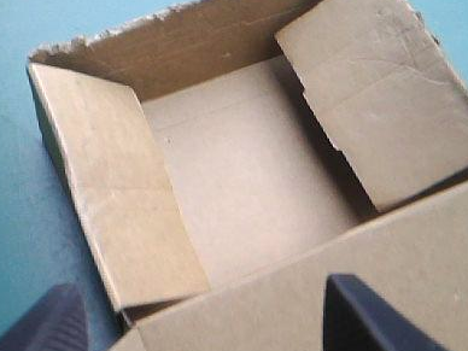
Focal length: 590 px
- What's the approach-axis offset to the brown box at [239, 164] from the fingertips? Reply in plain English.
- 355 mm from the fingertips.
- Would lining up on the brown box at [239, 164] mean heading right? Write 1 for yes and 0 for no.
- 1
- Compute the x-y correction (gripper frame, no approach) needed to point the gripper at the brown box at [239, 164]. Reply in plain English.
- Go 36 mm to the right and 100 mm down.
